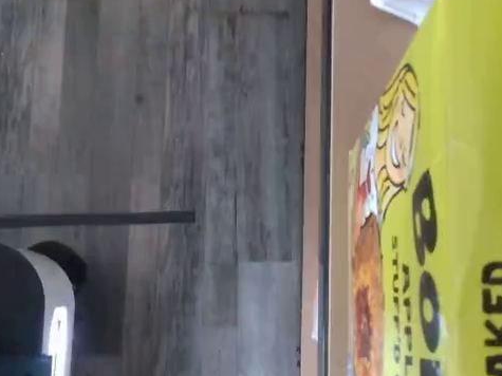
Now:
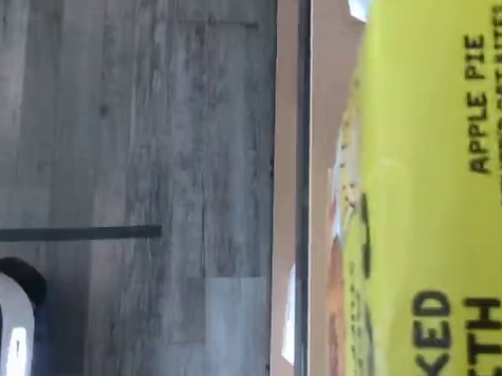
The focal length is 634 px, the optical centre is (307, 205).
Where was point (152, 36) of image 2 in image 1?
[185, 26]
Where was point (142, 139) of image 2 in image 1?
[176, 127]
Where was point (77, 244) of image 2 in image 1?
[115, 229]
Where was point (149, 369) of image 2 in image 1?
[184, 349]
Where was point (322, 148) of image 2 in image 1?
[343, 132]
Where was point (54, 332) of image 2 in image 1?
[94, 313]
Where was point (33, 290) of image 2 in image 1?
[73, 273]
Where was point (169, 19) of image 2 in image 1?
[202, 9]
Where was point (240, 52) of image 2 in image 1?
[271, 40]
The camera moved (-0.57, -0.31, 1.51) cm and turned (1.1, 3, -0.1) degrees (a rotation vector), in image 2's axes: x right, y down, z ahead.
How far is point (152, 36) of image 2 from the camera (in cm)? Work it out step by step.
Match in image 1: (185, 26)
Lens distortion: small
With the camera's turn undone = (185, 26) rotated by (-1.1, -3, 0.1) degrees = (151, 37)
Disparity in x = 151 − 152 = -1 px, too small to triangulate
Depth by eye ≈ 104.6 cm
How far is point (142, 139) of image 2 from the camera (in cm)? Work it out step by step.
Match in image 1: (176, 127)
Lens distortion: small
With the camera's turn undone = (176, 127) rotated by (-1.1, -3, 0.1) degrees = (141, 138)
Disparity in x = 141 − 142 = -1 px, too small to triangulate
Depth by eye ≈ 100.9 cm
